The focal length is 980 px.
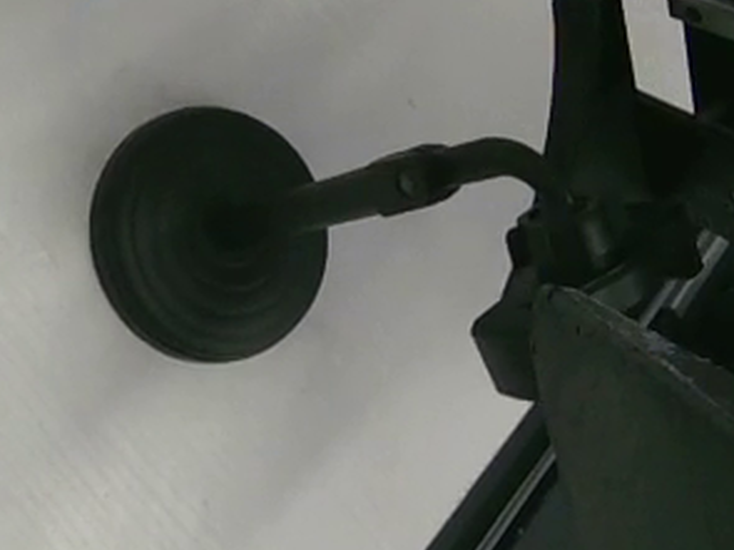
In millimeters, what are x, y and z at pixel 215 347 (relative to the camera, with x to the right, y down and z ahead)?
(-65, 30, 413)

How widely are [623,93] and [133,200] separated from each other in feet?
0.640

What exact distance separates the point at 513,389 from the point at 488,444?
0.257 metres

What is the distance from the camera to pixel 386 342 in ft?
1.584

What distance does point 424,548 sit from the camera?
1.593ft

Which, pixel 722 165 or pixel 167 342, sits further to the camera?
pixel 167 342

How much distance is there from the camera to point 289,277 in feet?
1.435

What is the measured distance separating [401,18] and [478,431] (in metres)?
0.217

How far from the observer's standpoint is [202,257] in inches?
16.13

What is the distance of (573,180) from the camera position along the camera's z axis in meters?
0.325

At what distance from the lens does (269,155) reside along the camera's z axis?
17.26 inches

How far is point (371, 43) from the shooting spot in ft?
1.626

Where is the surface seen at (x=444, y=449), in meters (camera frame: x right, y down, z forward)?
(0.037, 0.085, 0.499)

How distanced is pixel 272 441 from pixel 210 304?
7.1 cm

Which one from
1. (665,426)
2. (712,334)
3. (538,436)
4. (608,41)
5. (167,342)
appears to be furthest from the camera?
(712,334)

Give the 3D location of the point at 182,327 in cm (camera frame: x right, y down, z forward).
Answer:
(-7.7, 2.1, 40.4)

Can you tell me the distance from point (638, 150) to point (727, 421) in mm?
247

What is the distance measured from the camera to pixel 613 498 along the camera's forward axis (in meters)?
0.124

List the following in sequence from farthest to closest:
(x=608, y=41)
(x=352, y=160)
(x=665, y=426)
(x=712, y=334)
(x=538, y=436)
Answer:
1. (x=712, y=334)
2. (x=538, y=436)
3. (x=352, y=160)
4. (x=608, y=41)
5. (x=665, y=426)

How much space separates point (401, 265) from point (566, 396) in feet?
1.158

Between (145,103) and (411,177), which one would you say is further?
(145,103)

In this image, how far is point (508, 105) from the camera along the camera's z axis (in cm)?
55.2
